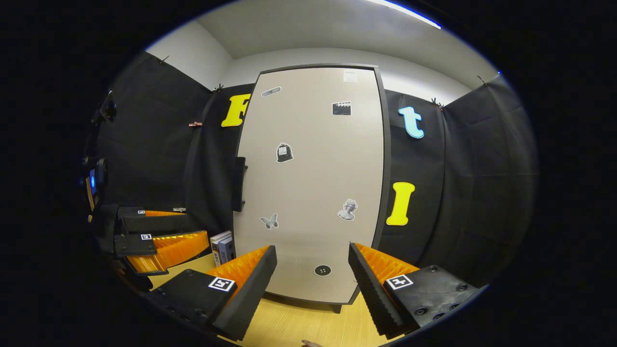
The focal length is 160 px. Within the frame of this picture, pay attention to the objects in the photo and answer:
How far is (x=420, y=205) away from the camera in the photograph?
874 mm

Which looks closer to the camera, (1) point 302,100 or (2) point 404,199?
(1) point 302,100

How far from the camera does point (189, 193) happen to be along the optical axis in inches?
36.14

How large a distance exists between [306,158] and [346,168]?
0.097 metres

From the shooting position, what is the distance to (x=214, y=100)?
1065mm

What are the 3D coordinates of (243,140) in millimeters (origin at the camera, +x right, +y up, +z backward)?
(-191, 123, -408)

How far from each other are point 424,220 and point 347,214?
0.955 metres

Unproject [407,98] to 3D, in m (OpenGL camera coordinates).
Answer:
(0.821, 0.754, -0.942)

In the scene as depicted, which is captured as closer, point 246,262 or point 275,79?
point 246,262

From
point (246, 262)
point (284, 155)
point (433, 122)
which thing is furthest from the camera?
point (433, 122)

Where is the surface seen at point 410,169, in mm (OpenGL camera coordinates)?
(693, 58, -901)

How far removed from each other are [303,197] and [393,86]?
140.3 centimetres

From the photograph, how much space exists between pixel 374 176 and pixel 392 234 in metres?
0.844

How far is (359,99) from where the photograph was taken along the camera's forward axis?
0.345m

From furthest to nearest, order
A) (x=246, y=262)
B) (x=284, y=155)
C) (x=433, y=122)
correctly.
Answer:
(x=433, y=122) > (x=284, y=155) > (x=246, y=262)

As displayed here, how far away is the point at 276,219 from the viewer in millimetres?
365

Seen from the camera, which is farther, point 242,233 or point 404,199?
point 404,199

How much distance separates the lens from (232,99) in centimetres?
104.0

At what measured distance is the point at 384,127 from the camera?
0.323m

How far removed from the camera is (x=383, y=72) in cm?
103.7

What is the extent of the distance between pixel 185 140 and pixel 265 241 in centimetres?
115.0

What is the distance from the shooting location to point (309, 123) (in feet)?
1.197

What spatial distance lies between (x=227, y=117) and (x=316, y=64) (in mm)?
925
